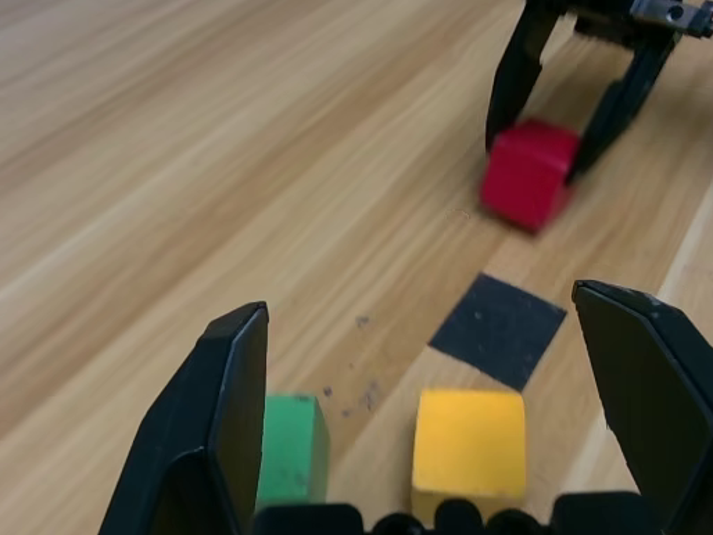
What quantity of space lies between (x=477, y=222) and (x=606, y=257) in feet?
0.234

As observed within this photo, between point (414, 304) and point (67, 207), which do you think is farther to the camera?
point (67, 207)

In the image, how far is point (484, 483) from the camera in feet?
0.584

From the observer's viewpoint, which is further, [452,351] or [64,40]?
[64,40]

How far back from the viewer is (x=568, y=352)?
0.841 ft

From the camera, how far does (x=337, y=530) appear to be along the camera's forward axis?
6.0 cm

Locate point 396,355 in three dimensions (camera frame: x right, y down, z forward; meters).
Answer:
(0.019, 0.042, 0.261)

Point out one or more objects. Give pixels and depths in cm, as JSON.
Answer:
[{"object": "green block", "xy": [287, 449], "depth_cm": 18.7}, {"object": "yellow block", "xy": [469, 438], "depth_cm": 18.9}]

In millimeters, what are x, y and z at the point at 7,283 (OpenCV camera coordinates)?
(-193, 9, 300)

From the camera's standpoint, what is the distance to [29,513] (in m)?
0.214

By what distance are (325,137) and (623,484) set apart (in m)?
0.272

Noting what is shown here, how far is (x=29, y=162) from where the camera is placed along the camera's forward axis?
1.216 feet

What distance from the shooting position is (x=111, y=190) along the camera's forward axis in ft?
1.147

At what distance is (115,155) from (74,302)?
0.126m

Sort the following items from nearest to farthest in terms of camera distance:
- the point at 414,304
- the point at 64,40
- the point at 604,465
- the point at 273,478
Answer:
the point at 273,478 → the point at 604,465 → the point at 414,304 → the point at 64,40

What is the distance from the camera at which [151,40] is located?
18.46 inches

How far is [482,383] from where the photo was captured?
0.247 m

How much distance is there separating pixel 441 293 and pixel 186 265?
142 mm
